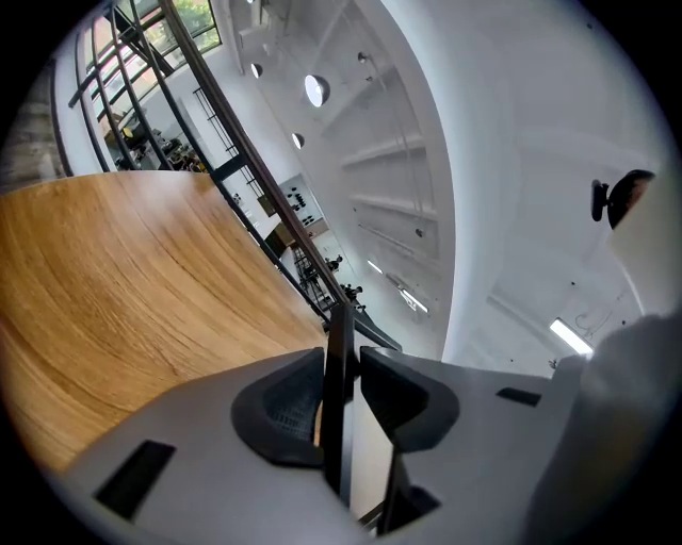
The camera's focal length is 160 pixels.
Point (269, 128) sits 13 ft from the camera.
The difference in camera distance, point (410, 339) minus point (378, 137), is 7 ft.
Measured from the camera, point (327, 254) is 22 ft away.
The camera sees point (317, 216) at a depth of 21 ft.
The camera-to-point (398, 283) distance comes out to 19 ft.
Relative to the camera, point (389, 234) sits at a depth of 16 ft.
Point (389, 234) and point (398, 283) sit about 6 ft from each other.
